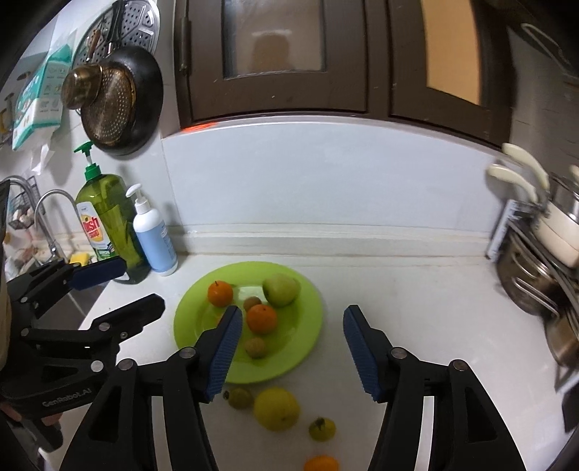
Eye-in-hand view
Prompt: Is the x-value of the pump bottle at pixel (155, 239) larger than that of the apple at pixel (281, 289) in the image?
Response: No.

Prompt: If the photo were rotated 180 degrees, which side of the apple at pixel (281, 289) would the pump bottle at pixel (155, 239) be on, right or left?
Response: Right.

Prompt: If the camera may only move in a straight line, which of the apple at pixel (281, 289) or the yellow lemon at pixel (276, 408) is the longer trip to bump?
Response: The apple.

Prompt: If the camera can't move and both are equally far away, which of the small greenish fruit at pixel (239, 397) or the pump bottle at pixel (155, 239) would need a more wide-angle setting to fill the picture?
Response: The pump bottle.

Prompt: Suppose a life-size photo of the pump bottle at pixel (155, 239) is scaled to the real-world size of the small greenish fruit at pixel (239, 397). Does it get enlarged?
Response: No.

